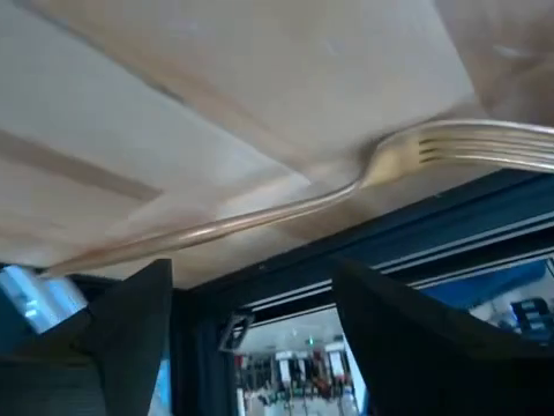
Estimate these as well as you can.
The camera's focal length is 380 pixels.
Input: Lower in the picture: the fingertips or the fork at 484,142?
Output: The fingertips.
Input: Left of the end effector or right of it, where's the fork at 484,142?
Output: Right.
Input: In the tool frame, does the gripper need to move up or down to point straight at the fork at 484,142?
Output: Up.
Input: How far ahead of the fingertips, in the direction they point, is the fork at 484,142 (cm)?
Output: Roughly 2 centimeters.
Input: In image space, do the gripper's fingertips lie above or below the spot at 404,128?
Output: Below.
